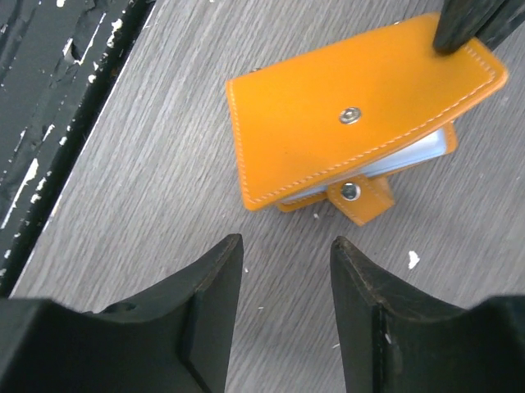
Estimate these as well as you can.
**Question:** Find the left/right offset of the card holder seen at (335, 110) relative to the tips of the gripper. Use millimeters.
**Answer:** 21 mm to the right

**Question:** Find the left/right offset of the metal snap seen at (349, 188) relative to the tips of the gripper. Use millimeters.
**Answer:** 30 mm to the right

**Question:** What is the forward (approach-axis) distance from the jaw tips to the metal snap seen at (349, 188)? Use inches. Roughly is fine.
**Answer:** roughly 1 in

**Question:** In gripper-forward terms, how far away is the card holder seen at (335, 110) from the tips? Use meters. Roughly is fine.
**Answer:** roughly 0.04 m

